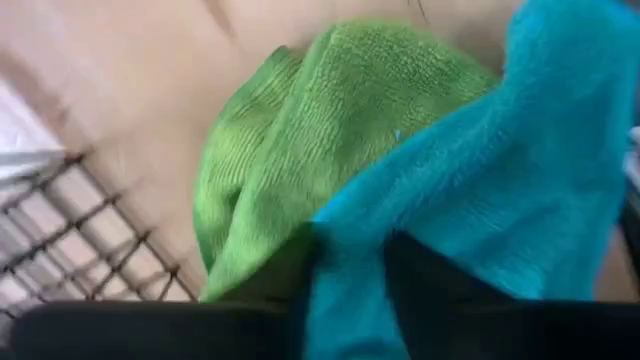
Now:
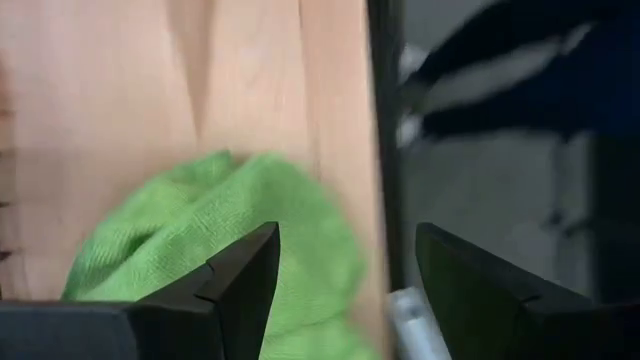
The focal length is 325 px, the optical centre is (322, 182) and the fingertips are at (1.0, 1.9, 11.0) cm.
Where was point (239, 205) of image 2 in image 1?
[318, 127]
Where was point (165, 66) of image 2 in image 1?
out of view
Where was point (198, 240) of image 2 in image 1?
[288, 186]
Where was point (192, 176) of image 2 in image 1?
[252, 102]
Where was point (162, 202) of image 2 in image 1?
[230, 153]
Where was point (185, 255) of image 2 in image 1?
[282, 205]
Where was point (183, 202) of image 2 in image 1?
[252, 145]
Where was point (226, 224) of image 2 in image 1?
[312, 158]
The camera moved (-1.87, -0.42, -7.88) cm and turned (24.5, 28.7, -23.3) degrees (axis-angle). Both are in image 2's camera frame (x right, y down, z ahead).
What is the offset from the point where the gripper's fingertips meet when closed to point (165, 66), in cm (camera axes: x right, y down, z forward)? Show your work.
Match in image 1: out of view, so can't triangulate
Depth ~ 19.5 cm
Right of the camera ~ -9.5 cm
Down from the camera ~ -7.1 cm
From the fingertips = (right, down, depth) - fingertips = (-9.5, -7.1, 19.5) - (1.0, 1.9, 11.0) = (-10.5, -9.0, 8.5) cm
Between the fingers? no
